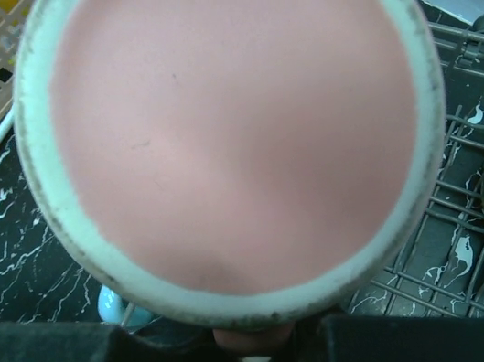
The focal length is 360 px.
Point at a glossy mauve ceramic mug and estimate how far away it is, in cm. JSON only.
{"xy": [231, 157], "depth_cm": 6.8}
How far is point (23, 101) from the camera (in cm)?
6.6
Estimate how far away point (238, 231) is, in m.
0.067
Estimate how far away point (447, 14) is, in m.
0.337
